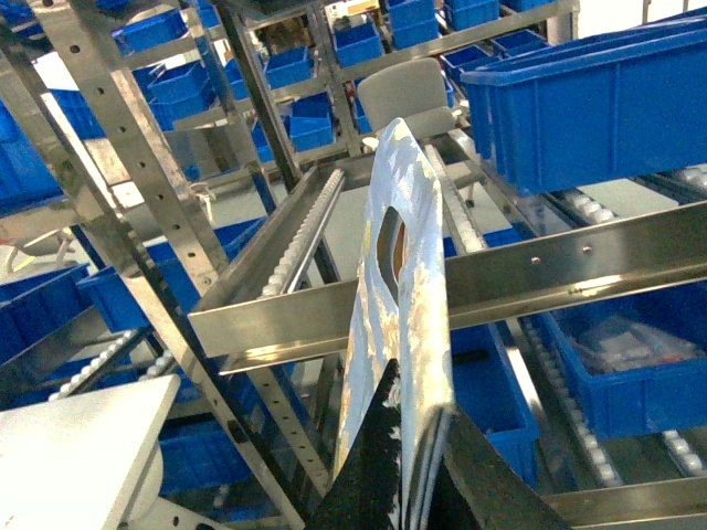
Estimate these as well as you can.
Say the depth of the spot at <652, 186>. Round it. 65 cm
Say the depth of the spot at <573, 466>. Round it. 101 cm
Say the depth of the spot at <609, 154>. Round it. 61 cm
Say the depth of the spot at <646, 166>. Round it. 61 cm
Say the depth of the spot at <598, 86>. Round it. 57 cm
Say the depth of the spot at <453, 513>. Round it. 7 cm
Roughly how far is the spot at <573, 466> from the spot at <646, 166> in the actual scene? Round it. 72 cm
